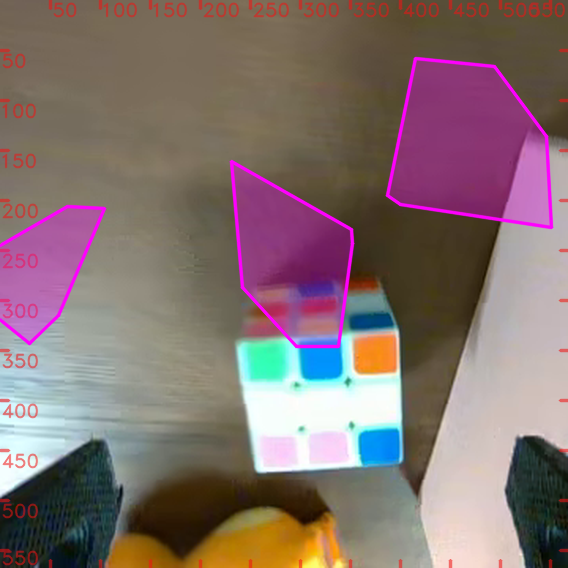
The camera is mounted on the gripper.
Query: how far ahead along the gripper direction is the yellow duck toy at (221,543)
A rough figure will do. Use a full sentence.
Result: Along the gripper's pointing direction, the yellow duck toy at (221,543) lies ahead of the fingertips by 3 in.
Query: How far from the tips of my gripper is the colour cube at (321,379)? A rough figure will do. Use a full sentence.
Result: From the fingertips, the distance to the colour cube at (321,379) comes to 3 in.
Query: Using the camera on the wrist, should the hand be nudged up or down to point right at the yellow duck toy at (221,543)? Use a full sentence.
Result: Pointing the TCP at the yellow duck toy at (221,543) means moving it in the image down.
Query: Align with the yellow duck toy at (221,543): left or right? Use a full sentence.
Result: To reach the yellow duck toy at (221,543), the hand has to go left.
